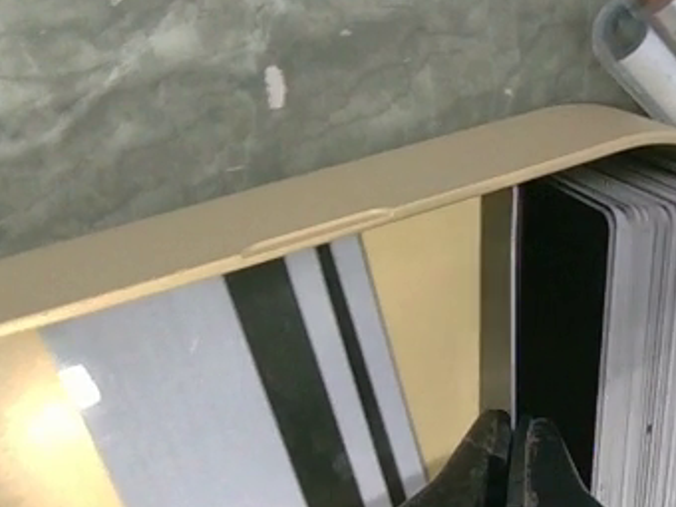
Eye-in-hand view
1. Please give distance of the spot at pixel <50, 317> from the spot at pixel <64, 424>. Answer in cm.
5.6
2. At what distance from the camera does the spot at pixel <350, 74> appear (cm)?
18.5
3. For the log: distance between the spot at pixel <158, 329> and the spot at pixel <307, 346> (cm)?
3.0
4. Tell me the distance between the camera and the spot at pixel <390, 354>. Answer in cm.
20.1
5. Work out how far the spot at pixel <50, 317> is from the camera's viewpoint. Answer in cm.
14.6
